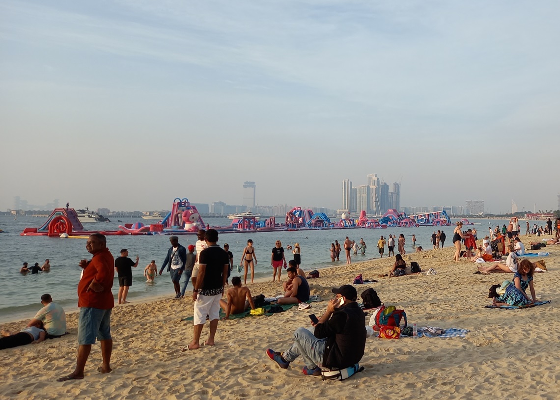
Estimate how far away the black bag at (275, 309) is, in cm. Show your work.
Edges: (266, 311), (283, 309)
Real size ≈ 28.6 cm
Apparent size = √((283 - 266)² + (311 - 309)²) = 17 px
Focal length ≈ 430 px
Distance = focal length · real size / apparent size = 430 · 28.6 / 17 = 723.4 cm
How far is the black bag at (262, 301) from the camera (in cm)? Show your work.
Edges: (254, 306), (270, 302)
Real size ≈ 29.5 cm
Apparent size = √((270 - 254)² + (306 - 302)²) = 16 px
Distance = focal length · real size / apparent size = 430 · 29.5 / 16 = 792.8 cm
